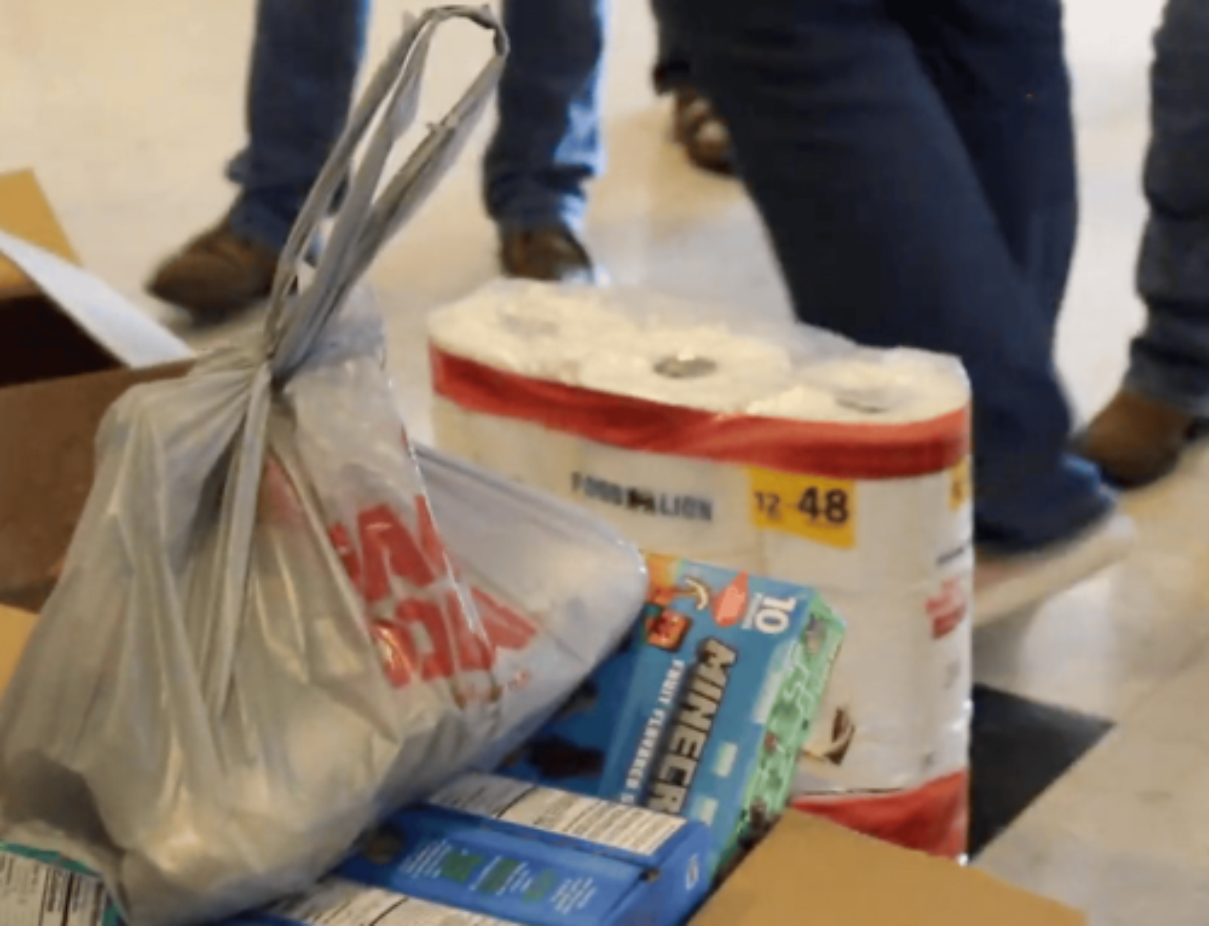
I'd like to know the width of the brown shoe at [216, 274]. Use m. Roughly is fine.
Best guess: 0.09 meters.
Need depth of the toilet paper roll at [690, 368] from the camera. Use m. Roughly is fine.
Its depth is about 1.73 meters.
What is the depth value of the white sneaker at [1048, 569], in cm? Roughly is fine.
Estimated at 196 centimeters.
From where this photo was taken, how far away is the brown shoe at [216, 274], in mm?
2613 millimeters from the camera.
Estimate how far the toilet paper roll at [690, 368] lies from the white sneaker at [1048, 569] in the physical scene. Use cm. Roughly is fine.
It comes to 40 centimeters.
